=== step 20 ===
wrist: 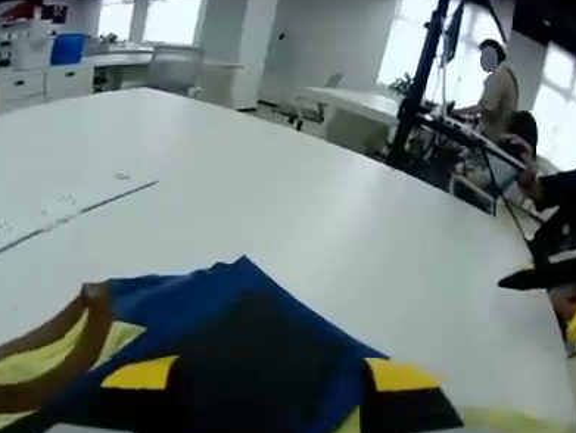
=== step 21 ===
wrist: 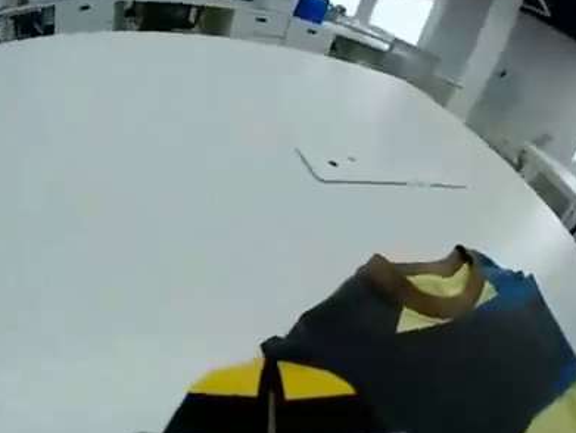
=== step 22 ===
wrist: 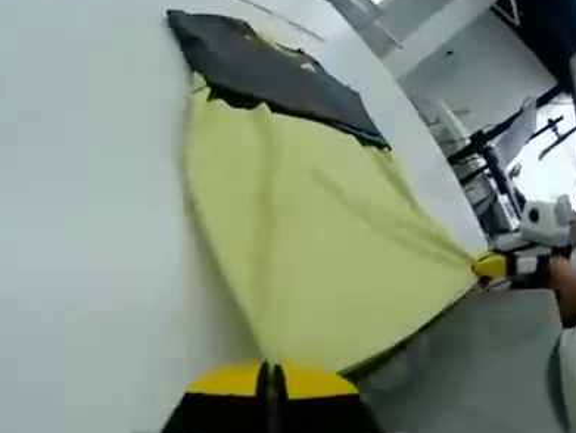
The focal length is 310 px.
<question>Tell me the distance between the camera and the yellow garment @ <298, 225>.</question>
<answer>21.7 centimeters</answer>
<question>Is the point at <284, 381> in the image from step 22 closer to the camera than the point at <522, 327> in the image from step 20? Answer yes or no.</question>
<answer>Yes</answer>
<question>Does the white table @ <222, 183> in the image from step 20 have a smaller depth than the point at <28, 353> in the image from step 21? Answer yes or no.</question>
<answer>No</answer>
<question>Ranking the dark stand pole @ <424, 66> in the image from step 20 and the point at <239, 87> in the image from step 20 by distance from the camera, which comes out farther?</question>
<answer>The point at <239, 87> in the image from step 20</answer>
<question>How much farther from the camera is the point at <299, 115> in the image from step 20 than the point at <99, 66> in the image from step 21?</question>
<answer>254.4 centimeters</answer>
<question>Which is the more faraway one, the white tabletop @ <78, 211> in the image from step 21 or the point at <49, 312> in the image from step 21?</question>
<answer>The white tabletop @ <78, 211> in the image from step 21</answer>
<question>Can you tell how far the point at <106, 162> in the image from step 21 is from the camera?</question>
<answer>22.2 centimeters</answer>
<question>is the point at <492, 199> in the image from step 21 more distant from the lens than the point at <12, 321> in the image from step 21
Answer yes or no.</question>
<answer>Yes</answer>
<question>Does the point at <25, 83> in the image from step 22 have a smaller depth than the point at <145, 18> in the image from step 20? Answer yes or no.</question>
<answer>Yes</answer>
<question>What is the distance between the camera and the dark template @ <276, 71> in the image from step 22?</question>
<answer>34.6 centimeters</answer>
